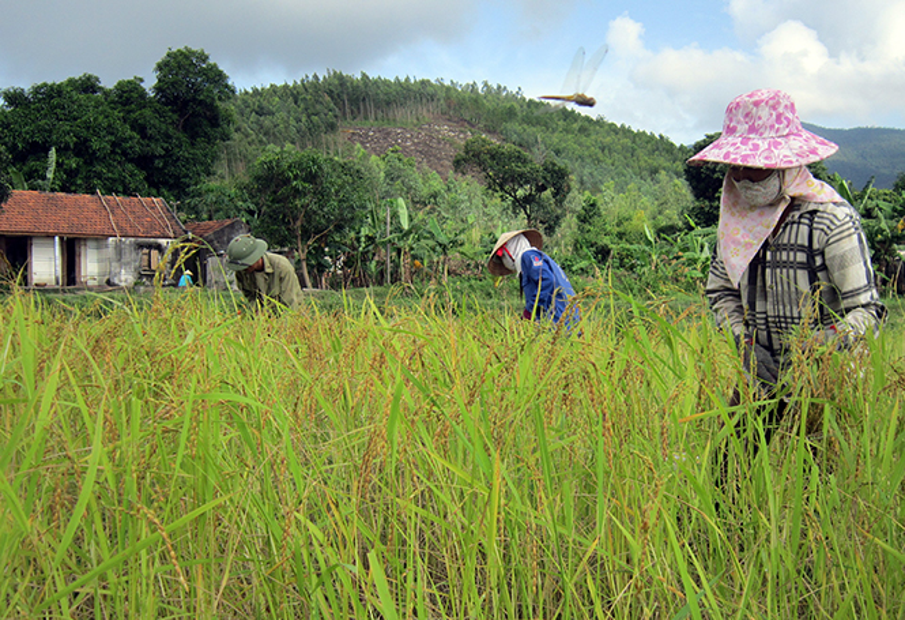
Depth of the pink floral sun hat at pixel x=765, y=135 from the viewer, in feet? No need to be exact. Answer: 7 ft
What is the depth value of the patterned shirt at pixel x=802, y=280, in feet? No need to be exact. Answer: 7 ft
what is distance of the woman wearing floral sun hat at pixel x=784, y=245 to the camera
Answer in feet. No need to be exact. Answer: 7 ft
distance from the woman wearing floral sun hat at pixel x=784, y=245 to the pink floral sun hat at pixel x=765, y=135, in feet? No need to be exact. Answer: 1 ft
